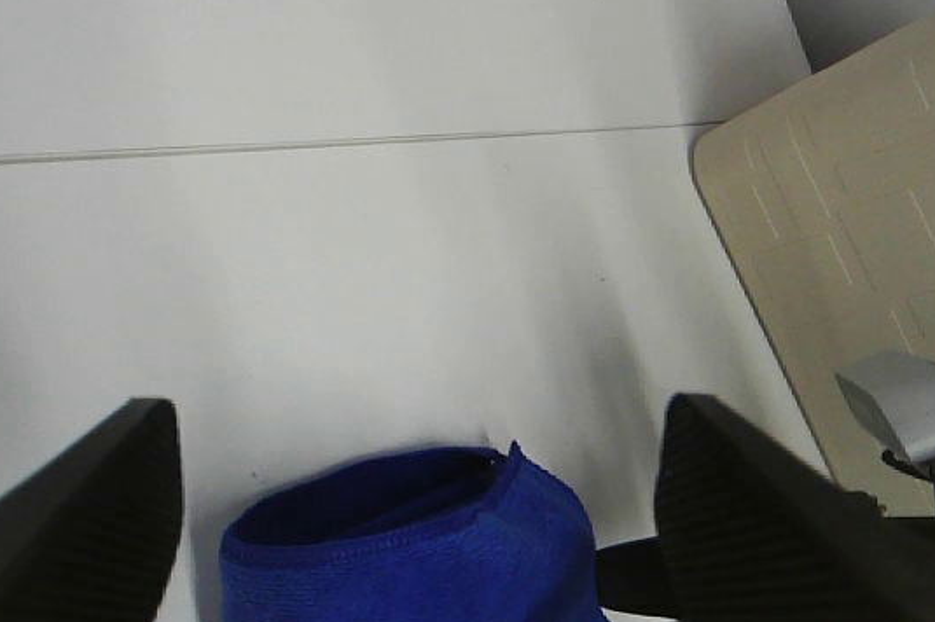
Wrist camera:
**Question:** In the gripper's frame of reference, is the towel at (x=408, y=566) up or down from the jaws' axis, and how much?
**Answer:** 11.9 centimetres down

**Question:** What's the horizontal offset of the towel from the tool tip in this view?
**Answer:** 0.2 centimetres left

